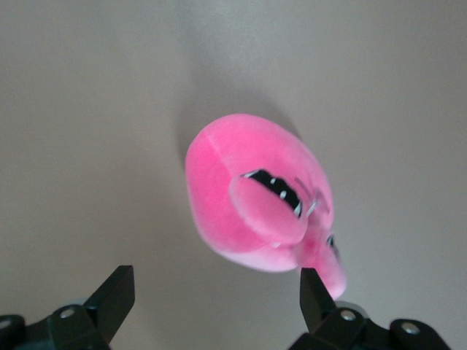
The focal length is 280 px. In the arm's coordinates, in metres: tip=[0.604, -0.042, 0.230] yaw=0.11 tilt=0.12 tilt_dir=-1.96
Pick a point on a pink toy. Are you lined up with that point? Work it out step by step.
Pink toy: pixel (255, 205)
Going straight down, the gripper lands at: (227, 237)
Gap right in the image ≈ 0.022 m
Gap up in the image ≈ 0.043 m
Image right, in the arm's axes = (cos(yaw), sin(yaw)) = (cos(0.11), sin(0.11)) = (0.994, 0.110)
Image up, in the arm's axes = (-sin(yaw), cos(yaw)) = (-0.110, 0.994)
Move = gap right · image right + gap up · image up = 0.022 · (0.994, 0.110) + 0.043 · (-0.110, 0.994) = (0.017, 0.045) m
Goal = tip + move = (0.604, -0.042) + (0.017, 0.045) = (0.621, 0.003) m
Distance to move = √(0.017² + 0.045²) = 0.048 m
Lined up (within 0.02 m)? 0.048 ≥ 0.02, so no
